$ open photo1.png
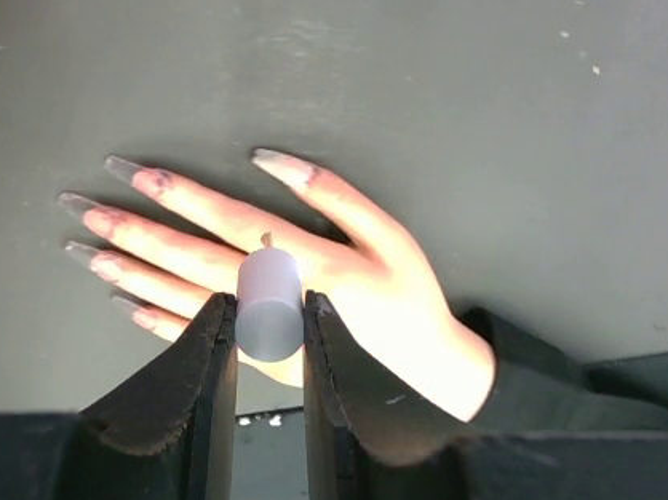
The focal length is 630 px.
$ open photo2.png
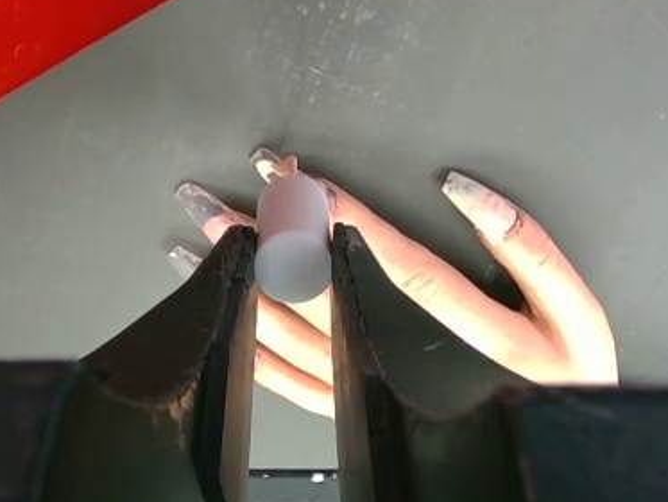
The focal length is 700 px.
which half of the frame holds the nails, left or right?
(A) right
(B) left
(A) right

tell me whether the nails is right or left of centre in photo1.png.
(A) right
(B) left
(B) left

